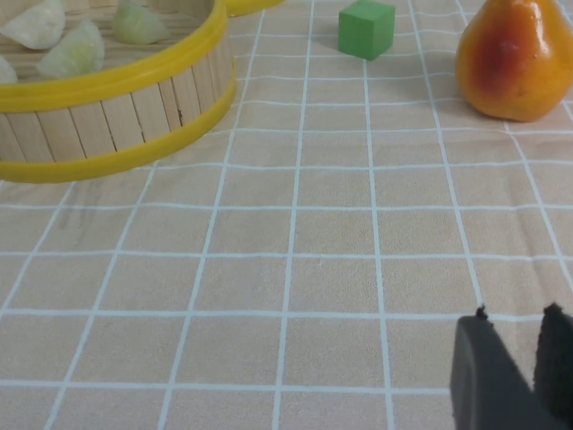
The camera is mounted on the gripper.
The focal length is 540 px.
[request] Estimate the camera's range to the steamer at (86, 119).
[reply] 337 millimeters.
